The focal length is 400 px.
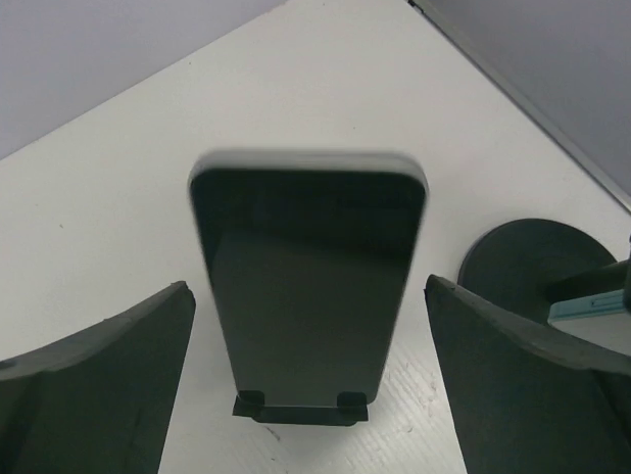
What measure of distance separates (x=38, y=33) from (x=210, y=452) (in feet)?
0.96

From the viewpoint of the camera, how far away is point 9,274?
28.1 cm

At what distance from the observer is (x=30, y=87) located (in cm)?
28.2

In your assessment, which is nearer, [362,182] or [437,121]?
[362,182]

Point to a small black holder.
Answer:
[300,410]

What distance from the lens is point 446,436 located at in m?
0.24

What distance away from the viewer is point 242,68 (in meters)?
0.34

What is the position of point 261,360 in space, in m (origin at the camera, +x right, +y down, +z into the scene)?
(-0.023, 0.054, 0.173)

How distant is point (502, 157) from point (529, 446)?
26.7 cm

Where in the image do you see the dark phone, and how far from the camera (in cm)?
[308,272], 13.0 cm

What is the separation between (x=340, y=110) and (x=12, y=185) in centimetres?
26.2

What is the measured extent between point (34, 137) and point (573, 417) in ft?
1.24

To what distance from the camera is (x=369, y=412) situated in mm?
248

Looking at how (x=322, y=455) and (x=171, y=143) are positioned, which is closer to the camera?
(x=322, y=455)

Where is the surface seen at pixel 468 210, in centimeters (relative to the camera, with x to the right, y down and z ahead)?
(11.1, -1.9, 29.1)

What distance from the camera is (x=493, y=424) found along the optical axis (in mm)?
96

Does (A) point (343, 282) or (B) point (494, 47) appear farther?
(B) point (494, 47)

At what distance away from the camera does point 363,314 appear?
0.15m

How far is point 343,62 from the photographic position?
337 mm
